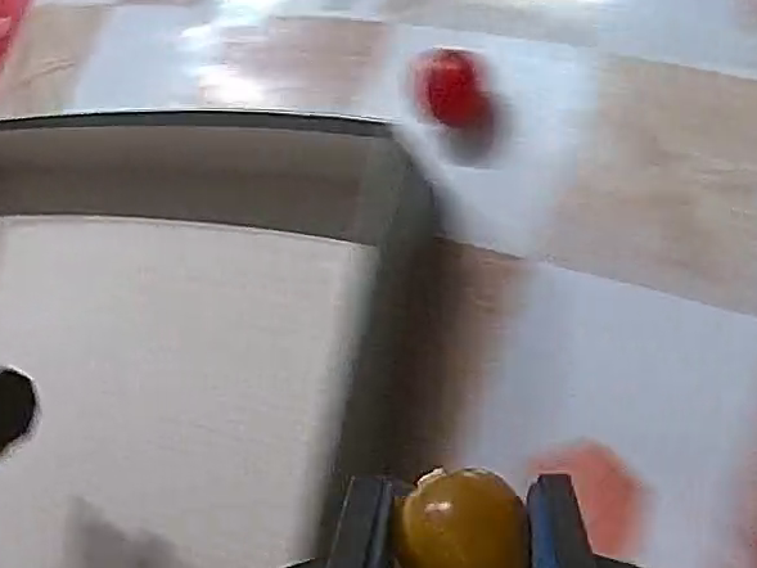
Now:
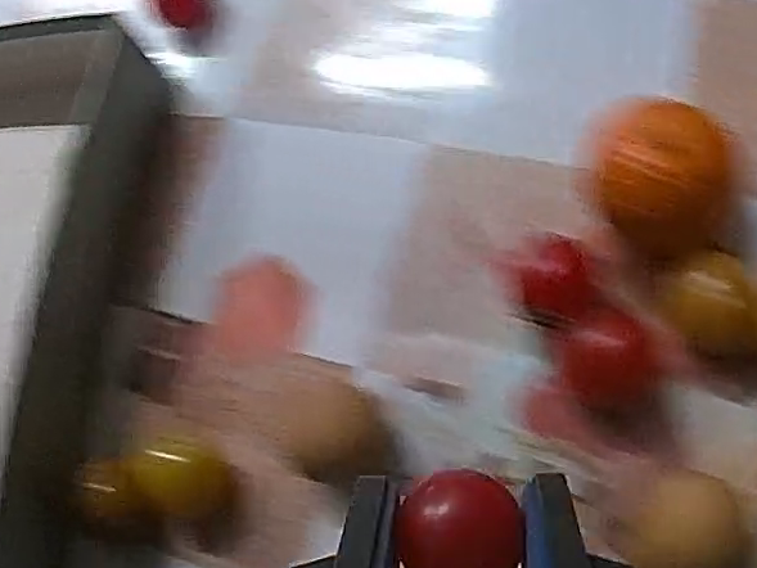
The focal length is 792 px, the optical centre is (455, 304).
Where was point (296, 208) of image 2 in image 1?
[624, 389]
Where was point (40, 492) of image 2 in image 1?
out of view
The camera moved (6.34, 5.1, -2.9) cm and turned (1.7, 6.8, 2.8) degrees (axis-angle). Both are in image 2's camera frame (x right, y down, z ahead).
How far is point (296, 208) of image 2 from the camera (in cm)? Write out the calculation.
In image 1: (624, 389)
Lens distortion: small
Without the rotation = (624, 389) rotated by (-1.7, -6.8, -2.8) degrees = (533, 405)
Parallax in x = 533 - 296 = 237 px
Pixels from centre = 533 - 455 = 78 px
Depth = (focal length × move right - pixels from centre × move ahead) / parallax = (792 × 6.34 - 78 × (-2.9)) / 237 = (5021.28 - (-226.2)) / 237 = 5247.48 / 237 = 22.1 cm
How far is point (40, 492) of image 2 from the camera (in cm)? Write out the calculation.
In image 1: out of view, so can't triangulate
Depth by eye ≈ 19.0 cm
